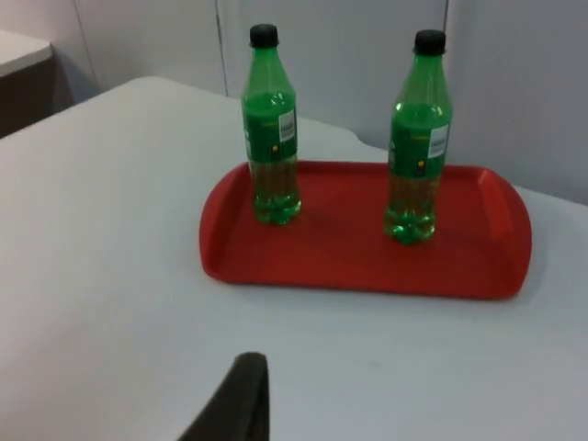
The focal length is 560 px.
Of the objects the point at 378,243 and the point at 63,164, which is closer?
the point at 378,243

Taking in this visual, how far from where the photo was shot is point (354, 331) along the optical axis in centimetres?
56.8

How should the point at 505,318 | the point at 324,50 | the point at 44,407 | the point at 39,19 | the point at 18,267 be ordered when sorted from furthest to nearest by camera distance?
the point at 39,19
the point at 324,50
the point at 18,267
the point at 505,318
the point at 44,407

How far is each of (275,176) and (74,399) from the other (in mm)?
321

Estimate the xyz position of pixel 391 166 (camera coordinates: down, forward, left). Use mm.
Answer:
(-78, 625, -110)

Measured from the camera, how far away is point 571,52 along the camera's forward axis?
65.7 cm

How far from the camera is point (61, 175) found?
2.747ft

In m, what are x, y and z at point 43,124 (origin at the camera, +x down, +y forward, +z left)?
(-0.194, 0.974, 0.429)

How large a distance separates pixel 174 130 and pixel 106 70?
37.7 centimetres

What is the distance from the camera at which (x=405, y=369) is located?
528 mm

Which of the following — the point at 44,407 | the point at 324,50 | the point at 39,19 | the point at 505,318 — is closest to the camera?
the point at 44,407

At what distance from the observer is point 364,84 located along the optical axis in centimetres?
84.5

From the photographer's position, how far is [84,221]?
2.431 feet

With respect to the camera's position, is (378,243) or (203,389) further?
(378,243)

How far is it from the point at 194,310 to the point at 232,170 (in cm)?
24.9

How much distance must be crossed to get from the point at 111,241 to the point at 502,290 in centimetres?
46.4

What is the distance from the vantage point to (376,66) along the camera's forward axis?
81.7 cm

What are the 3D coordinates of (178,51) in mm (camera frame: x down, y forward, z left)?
(-342, 1041, 211)

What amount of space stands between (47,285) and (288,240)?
283 mm

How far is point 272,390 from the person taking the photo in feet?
1.69

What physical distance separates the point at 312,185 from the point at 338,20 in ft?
0.80

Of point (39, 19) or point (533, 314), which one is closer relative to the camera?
point (533, 314)

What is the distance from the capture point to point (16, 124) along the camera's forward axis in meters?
1.42
